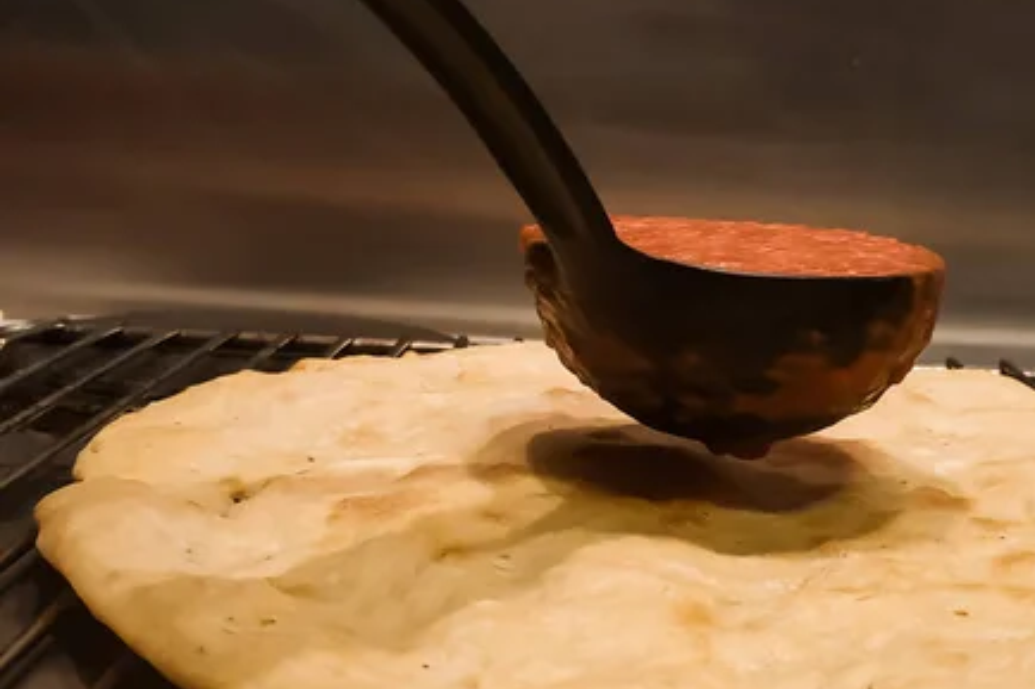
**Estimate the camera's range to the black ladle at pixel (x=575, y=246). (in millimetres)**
About 429 millimetres.

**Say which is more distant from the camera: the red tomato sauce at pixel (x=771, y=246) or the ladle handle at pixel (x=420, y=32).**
The red tomato sauce.

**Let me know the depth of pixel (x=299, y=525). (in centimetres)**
About 40.7 centimetres.

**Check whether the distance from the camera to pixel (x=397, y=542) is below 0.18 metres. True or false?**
False.

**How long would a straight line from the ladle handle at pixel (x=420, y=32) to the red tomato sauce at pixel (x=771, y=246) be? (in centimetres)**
About 10.9 centimetres.

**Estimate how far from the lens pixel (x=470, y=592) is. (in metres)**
About 0.380 metres.

